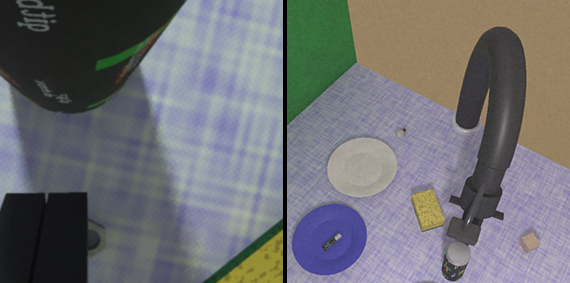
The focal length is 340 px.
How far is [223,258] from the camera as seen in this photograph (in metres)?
0.152

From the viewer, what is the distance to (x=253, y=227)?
0.507ft

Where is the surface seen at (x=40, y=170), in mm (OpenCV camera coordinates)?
(-42, 12, 139)

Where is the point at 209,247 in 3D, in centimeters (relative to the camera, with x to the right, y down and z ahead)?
(2.9, 4.6, 15.1)

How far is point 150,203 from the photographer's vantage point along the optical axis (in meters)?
0.147

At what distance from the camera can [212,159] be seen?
152 millimetres

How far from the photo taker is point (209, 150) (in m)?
0.151

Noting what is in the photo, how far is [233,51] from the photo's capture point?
15.4cm

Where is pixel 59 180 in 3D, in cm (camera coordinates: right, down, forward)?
(-3.4, 1.6, 14.0)

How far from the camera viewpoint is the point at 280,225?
0.498ft

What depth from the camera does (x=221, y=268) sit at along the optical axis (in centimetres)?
15.0

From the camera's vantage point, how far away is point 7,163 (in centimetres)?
13.6
